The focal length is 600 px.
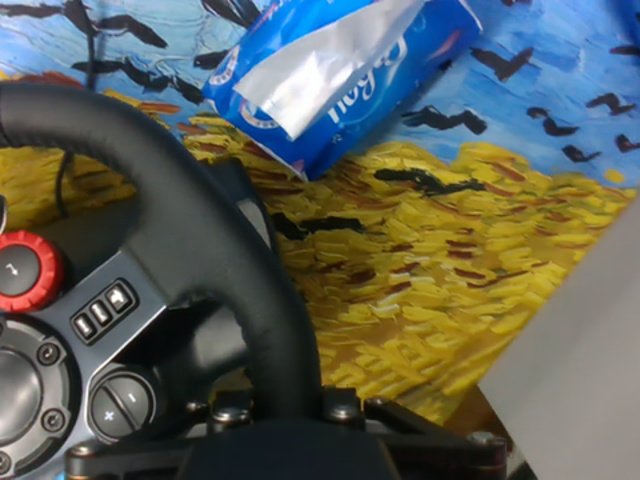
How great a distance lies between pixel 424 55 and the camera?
351mm

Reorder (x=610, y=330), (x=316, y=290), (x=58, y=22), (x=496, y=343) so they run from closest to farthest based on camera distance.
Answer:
(x=58, y=22)
(x=316, y=290)
(x=496, y=343)
(x=610, y=330)

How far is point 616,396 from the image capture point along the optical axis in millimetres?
642

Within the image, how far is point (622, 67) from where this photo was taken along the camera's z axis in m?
0.446

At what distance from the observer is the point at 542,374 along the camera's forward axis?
2.342 feet

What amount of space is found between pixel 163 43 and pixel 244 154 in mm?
88

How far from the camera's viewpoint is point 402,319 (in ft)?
1.747

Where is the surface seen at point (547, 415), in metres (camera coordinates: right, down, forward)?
(0.258, 0.199, 0.700)

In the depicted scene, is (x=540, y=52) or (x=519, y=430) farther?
(x=519, y=430)

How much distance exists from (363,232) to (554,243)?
0.179m

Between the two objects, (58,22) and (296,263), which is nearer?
(58,22)

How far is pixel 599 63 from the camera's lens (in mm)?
438

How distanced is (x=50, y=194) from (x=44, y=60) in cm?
8.3

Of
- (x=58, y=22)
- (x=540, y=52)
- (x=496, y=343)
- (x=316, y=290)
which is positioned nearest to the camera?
(x=58, y=22)

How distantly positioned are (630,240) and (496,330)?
8.00 inches

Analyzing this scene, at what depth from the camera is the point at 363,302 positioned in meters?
0.507

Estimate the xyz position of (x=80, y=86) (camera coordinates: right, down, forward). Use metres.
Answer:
(-0.140, -0.090, 0.347)

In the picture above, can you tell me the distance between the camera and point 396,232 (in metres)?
0.475

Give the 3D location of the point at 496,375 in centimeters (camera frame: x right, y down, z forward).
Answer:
(21.8, 16.7, 75.8)

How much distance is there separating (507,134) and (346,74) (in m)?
0.177

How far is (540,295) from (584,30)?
24.1 centimetres

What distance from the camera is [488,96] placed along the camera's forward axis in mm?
431

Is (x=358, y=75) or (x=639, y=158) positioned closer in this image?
(x=358, y=75)
